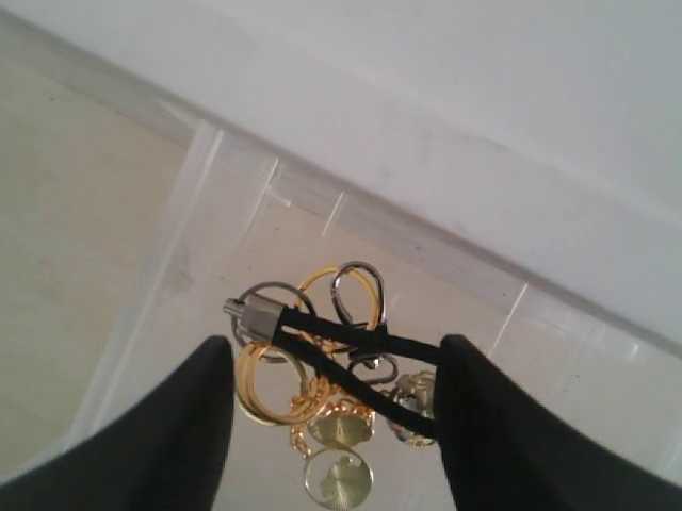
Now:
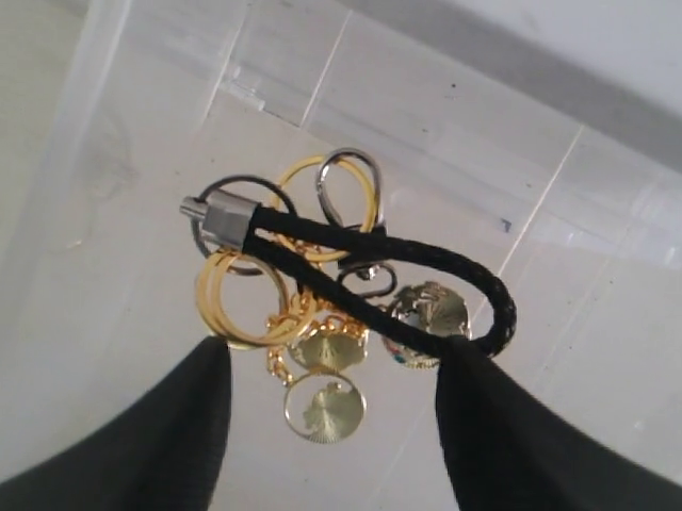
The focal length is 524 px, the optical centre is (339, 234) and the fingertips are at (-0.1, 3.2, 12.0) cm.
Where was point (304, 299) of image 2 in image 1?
[321, 384]
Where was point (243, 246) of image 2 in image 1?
[272, 339]
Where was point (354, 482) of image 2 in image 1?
out of view
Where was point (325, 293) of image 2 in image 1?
[338, 379]
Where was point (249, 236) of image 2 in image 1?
[277, 331]
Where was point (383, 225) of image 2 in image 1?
[385, 324]
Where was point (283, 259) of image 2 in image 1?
[304, 350]
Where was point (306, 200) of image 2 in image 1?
[323, 302]
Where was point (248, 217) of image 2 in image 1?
[277, 316]
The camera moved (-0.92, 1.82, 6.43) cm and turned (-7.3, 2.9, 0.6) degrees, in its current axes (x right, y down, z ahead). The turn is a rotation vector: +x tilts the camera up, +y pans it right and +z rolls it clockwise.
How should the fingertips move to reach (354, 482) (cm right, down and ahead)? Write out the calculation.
Match in image 1: out of view, so can't triangulate
Depth ≈ 31.1 cm
Right of the camera = (x - centre x) * depth / focal length = (354 - 339) * 31.1 / 524 = 0.9 cm
Down from the camera = (y - centre y) * depth / focal length = (482 - 234) * 31.1 / 524 = 14.7 cm
Offset = (right, down, depth) - fingertips = (0.9, 14.7, 31.1) - (-0.1, 3.2, 12.0) = (1.0, 11.5, 19.1) cm
Is that point where the fingertips would close? no
